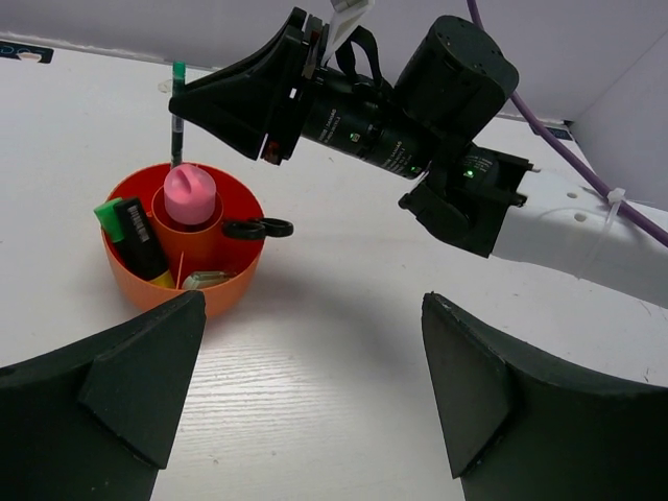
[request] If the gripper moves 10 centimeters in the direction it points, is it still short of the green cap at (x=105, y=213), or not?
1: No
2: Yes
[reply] 2
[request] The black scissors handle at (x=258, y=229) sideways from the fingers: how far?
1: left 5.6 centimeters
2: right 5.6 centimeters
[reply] 1
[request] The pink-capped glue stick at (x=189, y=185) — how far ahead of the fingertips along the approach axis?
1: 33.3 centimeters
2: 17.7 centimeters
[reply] 2
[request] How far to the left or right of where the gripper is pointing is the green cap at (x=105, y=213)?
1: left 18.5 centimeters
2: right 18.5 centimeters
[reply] 1
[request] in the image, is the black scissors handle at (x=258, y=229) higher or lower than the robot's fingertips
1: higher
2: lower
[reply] 1
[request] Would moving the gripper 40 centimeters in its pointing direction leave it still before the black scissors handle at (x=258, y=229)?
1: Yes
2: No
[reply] 2
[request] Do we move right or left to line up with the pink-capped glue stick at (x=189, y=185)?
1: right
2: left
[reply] 2
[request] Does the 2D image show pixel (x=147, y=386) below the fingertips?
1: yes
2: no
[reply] 1
